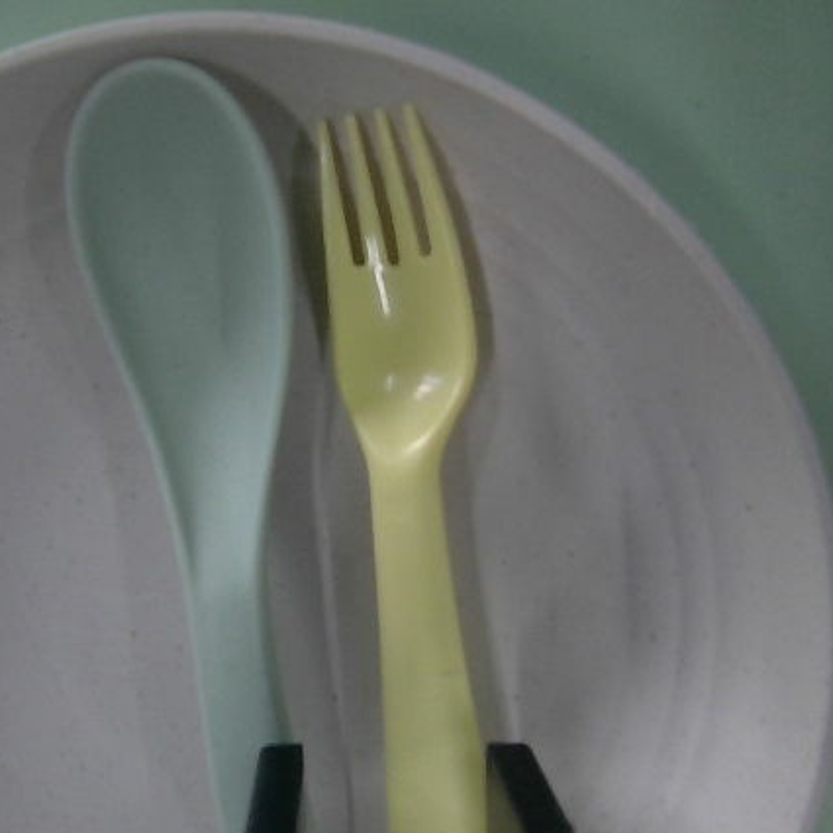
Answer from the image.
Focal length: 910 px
Operator: To slide the spoon at (177, 294) horizontally in the image until it touches the fork at (412, 590), which way does the spoon at (177, 294) move, left or right?
Robot: right
Operator: If the fork at (412, 590) were shoved straight away from the spoon at (177, 294), which way would it slide in the camera's view, left or right?
Robot: right
